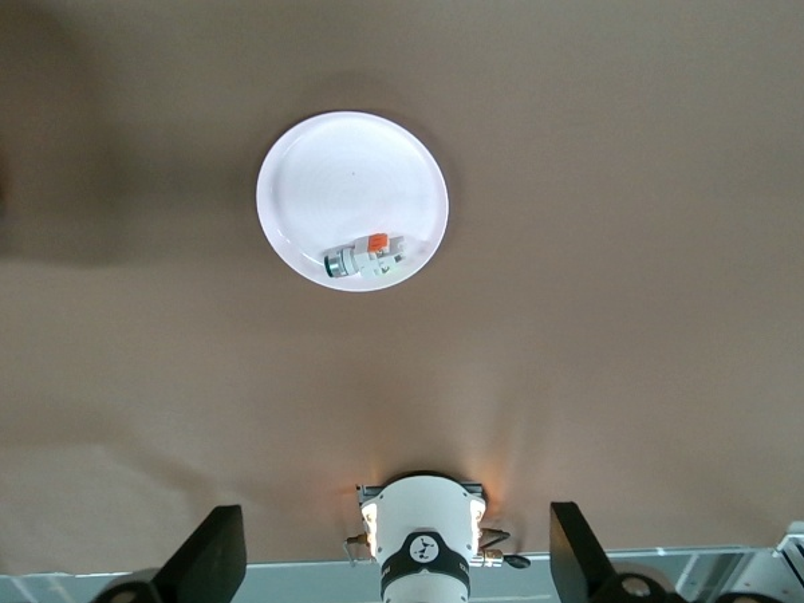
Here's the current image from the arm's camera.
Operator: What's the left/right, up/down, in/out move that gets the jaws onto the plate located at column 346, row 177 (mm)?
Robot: left: 68 millimetres, up: 161 millimetres, forward: 359 millimetres
